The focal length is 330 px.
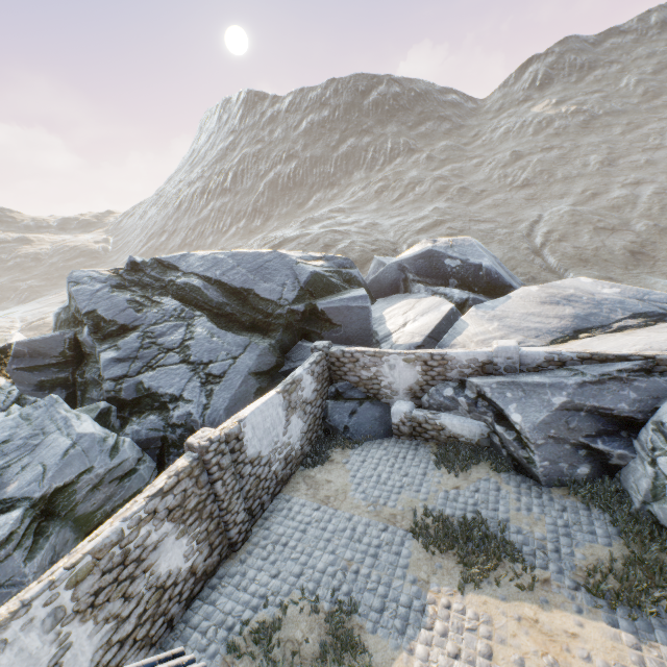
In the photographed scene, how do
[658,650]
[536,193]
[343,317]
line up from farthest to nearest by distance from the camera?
[536,193] → [343,317] → [658,650]

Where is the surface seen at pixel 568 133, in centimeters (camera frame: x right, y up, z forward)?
(4041, 3432, 5734)

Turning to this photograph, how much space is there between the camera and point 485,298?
16859 millimetres

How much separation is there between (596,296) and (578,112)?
68.5 meters

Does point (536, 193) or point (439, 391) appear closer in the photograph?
point (439, 391)

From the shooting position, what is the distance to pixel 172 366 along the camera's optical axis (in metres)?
12.4

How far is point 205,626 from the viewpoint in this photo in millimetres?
6980

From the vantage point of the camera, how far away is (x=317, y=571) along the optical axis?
7.75 meters

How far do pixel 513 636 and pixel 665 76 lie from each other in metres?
99.0

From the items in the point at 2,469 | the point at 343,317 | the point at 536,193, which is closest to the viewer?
the point at 2,469

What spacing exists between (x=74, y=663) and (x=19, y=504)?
4.30m

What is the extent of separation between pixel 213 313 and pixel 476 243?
1690 centimetres

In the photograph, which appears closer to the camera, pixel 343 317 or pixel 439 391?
pixel 439 391

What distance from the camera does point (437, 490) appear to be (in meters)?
9.47

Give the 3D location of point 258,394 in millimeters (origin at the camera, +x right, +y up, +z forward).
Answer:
(-2812, -2301, 12586)

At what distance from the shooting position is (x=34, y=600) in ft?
16.4

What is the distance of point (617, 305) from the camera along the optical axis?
13.9 m

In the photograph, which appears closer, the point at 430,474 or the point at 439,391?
the point at 430,474

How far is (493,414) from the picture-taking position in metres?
10.2

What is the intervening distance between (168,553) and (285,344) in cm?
879

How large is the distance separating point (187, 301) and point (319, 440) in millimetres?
8822

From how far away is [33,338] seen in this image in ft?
48.1

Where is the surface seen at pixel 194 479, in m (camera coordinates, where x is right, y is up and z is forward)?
(-3.11, -3.28, 7.46)
